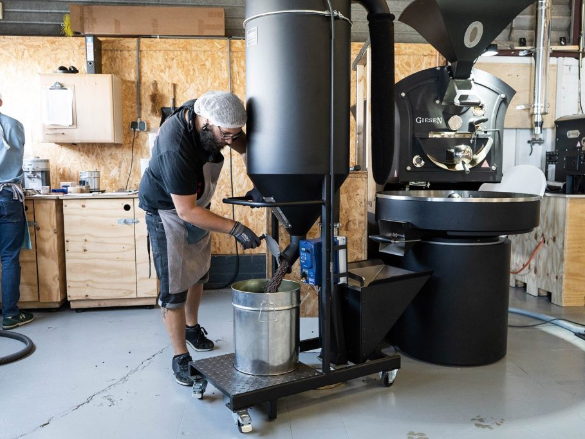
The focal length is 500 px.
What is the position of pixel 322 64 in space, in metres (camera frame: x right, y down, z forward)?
(0.11, -0.60, 1.94)

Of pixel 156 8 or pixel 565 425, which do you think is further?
pixel 156 8

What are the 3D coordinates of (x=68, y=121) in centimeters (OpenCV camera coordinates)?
(-179, -78, 400)

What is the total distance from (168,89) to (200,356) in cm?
252

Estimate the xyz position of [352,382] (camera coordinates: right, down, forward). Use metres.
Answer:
(0.29, 0.78, 2.39)

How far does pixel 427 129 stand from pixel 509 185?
1.39 metres

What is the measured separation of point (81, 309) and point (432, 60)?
3631mm

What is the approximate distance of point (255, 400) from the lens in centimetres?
193

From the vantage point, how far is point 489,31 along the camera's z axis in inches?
99.9

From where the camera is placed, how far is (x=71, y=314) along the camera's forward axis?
12.1 feet

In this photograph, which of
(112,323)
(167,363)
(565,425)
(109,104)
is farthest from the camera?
(109,104)

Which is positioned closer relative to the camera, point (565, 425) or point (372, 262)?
point (565, 425)

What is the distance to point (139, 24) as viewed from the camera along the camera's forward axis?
420 cm

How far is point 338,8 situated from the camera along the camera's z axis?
1992mm

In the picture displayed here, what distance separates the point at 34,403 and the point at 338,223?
156 cm

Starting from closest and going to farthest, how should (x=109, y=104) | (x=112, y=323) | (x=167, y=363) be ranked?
(x=167, y=363) < (x=112, y=323) < (x=109, y=104)

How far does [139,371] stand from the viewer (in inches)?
101

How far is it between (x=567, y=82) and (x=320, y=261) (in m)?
4.06

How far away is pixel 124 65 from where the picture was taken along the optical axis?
429cm

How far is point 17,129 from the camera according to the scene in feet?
11.2

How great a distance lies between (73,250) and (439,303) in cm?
263

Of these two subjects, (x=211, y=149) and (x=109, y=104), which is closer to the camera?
(x=211, y=149)

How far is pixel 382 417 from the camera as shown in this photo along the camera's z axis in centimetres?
205
